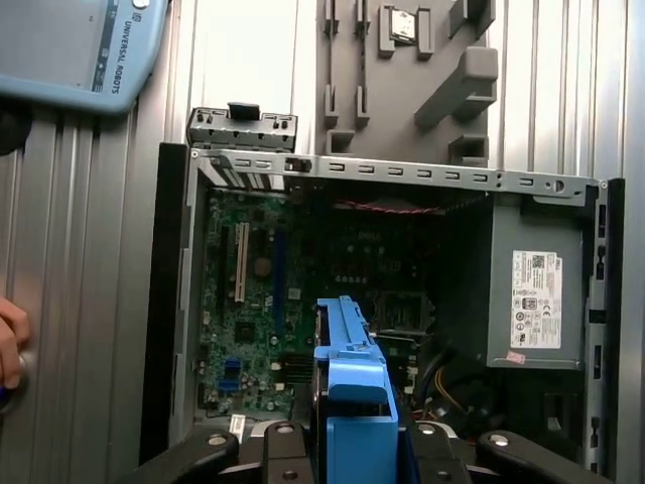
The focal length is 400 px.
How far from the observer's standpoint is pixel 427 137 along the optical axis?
470 millimetres

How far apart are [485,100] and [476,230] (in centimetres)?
18.1

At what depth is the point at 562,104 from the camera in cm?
49.5

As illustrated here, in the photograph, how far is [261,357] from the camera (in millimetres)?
435

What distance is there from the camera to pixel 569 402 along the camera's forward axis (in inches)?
12.55

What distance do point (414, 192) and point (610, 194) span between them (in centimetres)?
15.7

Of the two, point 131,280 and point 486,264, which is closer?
point 486,264

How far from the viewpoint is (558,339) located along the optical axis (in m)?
0.317

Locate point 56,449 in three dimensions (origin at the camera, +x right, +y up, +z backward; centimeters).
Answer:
(-29.3, -22.3, -43.6)

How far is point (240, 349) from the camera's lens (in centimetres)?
43.4

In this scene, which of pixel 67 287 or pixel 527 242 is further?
pixel 67 287

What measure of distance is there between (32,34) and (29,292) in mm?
276

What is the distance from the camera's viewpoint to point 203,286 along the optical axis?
1.418ft

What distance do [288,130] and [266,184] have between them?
87 mm

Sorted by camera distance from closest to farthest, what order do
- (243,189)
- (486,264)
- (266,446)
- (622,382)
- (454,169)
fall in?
1. (266,446)
2. (454,169)
3. (486,264)
4. (243,189)
5. (622,382)

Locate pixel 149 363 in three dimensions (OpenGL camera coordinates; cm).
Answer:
(-12.1, -8.1, -27.8)

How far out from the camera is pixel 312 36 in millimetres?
472

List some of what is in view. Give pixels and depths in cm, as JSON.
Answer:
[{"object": "blue rail", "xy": [353, 374], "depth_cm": 11.9}]
